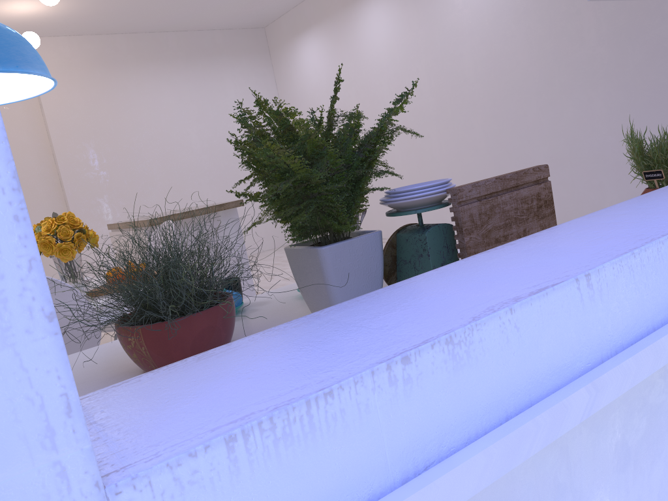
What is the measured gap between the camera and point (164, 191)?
7.08 meters

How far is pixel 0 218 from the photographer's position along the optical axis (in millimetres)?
270

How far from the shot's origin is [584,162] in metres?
4.47

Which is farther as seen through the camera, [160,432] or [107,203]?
[107,203]

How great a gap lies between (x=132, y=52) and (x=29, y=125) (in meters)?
1.45

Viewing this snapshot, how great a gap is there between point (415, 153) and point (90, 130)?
3.69m

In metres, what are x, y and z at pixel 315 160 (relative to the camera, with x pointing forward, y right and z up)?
(1.13, -0.04, 0.18)

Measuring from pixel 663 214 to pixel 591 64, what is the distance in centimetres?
404

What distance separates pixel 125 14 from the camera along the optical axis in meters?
6.15

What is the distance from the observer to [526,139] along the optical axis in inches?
191

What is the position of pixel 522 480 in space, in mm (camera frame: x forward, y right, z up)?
(795, 259, -316)

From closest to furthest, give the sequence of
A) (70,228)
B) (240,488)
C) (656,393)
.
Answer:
(240,488)
(656,393)
(70,228)

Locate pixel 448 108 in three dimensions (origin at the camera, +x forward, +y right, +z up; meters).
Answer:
(5.47, 1.08, 1.34)

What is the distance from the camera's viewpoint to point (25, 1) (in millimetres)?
5245

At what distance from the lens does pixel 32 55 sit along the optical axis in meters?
1.88

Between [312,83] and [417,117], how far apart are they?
1.89m

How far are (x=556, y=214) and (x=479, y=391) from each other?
4688 mm

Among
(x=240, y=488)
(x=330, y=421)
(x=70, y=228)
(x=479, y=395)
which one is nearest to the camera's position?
(x=240, y=488)

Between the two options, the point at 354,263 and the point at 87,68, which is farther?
the point at 87,68

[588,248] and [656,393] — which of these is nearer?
[588,248]

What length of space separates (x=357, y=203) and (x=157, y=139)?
20.9ft

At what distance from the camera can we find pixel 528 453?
0.46m

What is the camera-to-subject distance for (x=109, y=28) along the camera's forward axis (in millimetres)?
6502
